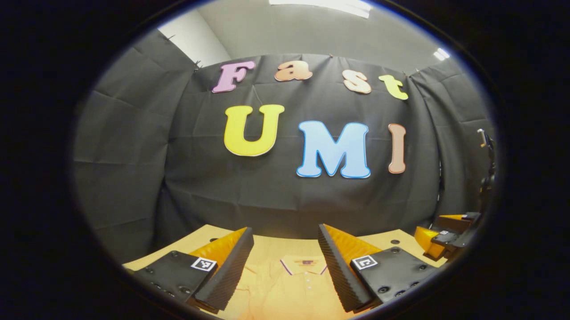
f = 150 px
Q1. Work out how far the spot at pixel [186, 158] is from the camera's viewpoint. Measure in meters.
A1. About 0.74 meters.

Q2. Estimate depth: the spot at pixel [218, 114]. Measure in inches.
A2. About 31 inches.

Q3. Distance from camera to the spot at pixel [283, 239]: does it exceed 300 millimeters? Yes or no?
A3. Yes.

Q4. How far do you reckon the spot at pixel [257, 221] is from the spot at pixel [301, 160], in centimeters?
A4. About 42 centimeters.

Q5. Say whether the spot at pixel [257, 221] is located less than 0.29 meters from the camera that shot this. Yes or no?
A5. No.

